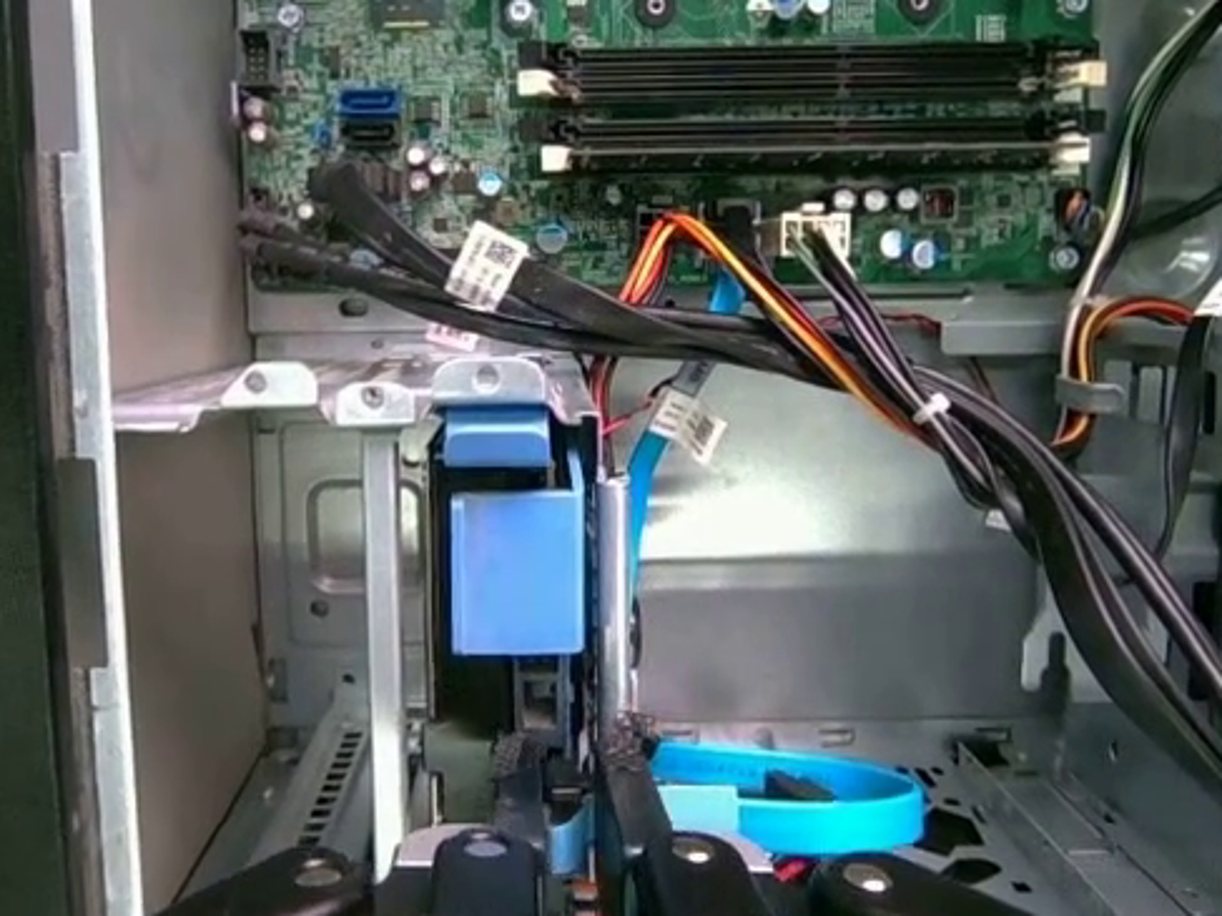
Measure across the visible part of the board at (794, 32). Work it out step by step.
Real size ≈ 23.3 cm
Edges: (272, 32), (1090, 32)
Apparent size = 1090 - 272 = 818 px
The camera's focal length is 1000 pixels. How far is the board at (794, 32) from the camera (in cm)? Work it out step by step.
Depth = focal length * real size / apparent size = 1000 * 23.3 / 818 = 28.5 cm
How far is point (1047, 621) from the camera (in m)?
0.255
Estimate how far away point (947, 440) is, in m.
0.236
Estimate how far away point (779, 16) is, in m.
0.279
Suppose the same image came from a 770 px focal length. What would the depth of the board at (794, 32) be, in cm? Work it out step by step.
Depth = focal length * real size / apparent size = 770 * 23.3 / 818 = 21.9 cm
